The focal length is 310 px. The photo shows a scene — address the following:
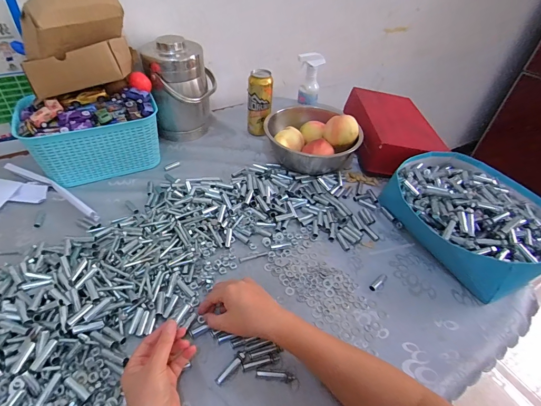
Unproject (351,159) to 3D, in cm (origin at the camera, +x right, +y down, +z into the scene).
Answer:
(21.3, -11.6, 82.2)

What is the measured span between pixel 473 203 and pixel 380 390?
14.97 inches

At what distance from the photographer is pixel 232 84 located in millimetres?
996

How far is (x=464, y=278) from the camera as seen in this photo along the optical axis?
554 mm

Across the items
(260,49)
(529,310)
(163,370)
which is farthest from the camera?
(260,49)

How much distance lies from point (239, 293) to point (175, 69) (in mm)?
572

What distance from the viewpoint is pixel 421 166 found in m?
0.669

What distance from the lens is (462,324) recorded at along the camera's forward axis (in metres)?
0.512

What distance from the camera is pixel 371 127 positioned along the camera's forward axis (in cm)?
76.8

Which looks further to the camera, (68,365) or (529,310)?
(529,310)

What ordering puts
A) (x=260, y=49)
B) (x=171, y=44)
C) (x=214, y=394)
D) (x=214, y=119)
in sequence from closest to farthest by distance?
(x=214, y=394), (x=171, y=44), (x=214, y=119), (x=260, y=49)

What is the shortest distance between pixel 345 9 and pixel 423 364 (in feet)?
3.724

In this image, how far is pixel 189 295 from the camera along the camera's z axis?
497mm

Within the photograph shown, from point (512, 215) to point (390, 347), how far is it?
1.081 ft

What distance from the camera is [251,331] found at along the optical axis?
411 millimetres

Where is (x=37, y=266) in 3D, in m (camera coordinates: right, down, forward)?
(-0.402, 0.108, 0.513)

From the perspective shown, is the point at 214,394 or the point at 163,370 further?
the point at 214,394

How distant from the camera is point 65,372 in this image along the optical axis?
398 mm

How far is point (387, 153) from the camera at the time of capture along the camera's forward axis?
0.718 meters

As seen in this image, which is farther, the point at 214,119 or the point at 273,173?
the point at 214,119

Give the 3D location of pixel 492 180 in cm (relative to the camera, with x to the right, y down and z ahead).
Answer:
(46.0, -4.8, 65.8)

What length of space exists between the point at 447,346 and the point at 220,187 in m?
0.490

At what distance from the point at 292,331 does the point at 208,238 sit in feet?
0.829
